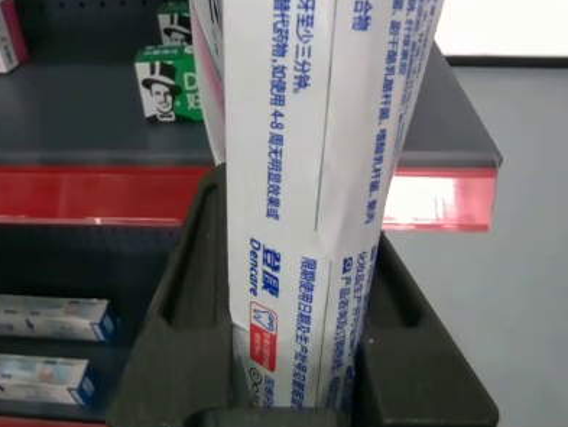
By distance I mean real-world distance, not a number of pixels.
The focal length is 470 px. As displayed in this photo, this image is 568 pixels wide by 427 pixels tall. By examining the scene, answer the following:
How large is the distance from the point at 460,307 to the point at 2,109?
1184 mm

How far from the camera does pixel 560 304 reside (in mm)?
1286

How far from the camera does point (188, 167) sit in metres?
0.31

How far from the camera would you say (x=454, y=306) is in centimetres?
128.0

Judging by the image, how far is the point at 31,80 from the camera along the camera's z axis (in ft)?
1.36

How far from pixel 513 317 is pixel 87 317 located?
105.4 centimetres

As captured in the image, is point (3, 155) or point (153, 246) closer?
point (3, 155)

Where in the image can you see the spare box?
(317, 112)

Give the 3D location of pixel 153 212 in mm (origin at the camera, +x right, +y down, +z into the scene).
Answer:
(-90, -1, 322)

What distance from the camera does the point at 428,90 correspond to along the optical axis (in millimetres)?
380

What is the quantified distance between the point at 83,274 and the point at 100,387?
0.653ft

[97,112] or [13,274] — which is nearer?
[97,112]

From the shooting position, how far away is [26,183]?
321mm

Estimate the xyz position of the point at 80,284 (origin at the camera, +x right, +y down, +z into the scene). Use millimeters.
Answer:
(-329, 115, 741)

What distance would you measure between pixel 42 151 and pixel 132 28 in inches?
9.51

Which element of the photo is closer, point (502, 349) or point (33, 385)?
point (33, 385)

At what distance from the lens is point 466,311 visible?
1.27m

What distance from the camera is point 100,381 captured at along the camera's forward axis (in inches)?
25.10
